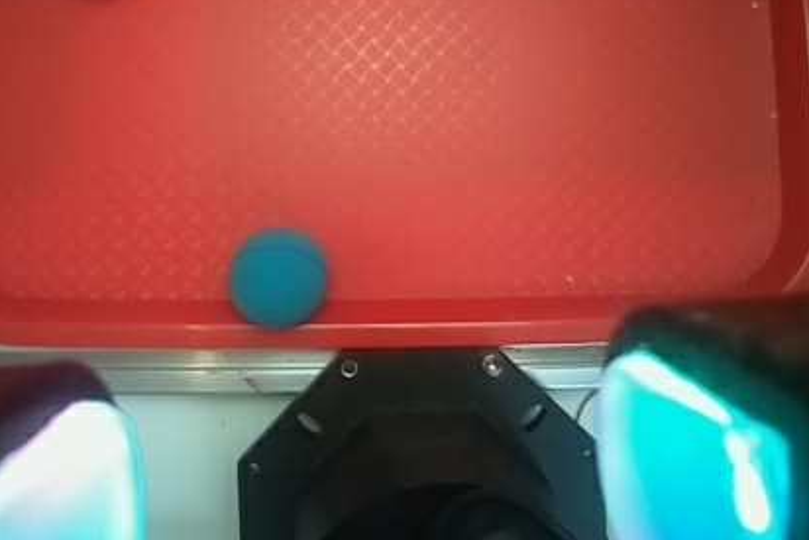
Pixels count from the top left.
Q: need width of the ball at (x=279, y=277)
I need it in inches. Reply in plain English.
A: A grasp on the ball at (x=279, y=277) requires a jaw opening of about 1.5 inches.
